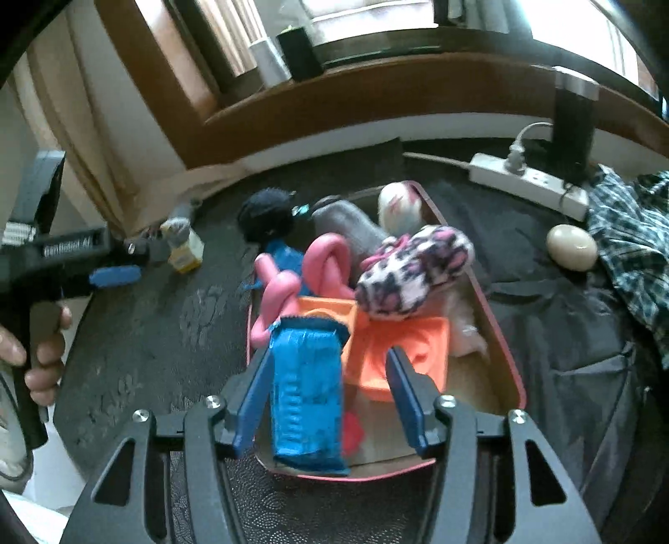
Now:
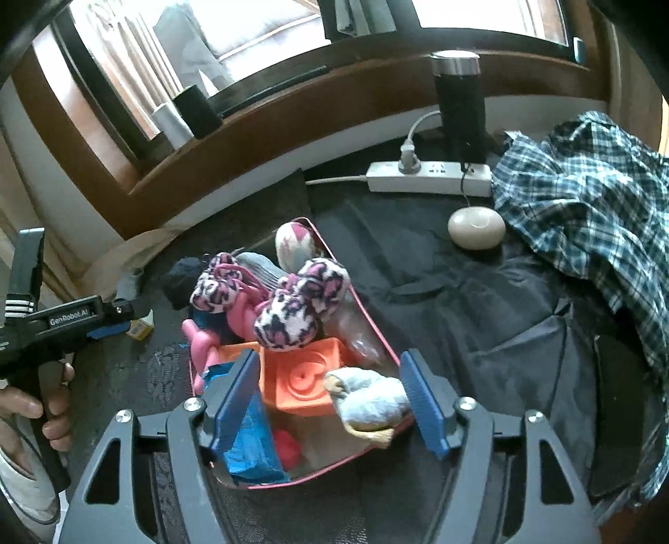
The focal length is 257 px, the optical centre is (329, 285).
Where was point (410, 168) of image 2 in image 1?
[516, 170]
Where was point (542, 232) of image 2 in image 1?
[624, 272]
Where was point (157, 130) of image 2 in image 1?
[246, 67]
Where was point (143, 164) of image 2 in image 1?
[224, 98]
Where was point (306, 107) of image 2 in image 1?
[416, 80]
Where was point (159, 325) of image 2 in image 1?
[207, 263]
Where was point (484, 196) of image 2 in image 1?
[577, 219]
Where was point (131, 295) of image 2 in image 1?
[183, 225]
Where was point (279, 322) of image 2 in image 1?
[395, 284]
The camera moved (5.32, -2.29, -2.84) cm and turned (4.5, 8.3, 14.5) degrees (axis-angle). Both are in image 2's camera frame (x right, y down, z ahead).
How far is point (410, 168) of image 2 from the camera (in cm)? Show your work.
In image 1: (516, 170)
Lens distortion: too large to triangulate
Depth ≈ 32.0 cm
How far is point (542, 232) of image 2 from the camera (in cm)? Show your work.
In image 1: (624, 272)
Lens distortion: too large to triangulate
Depth ≈ 21.2 cm
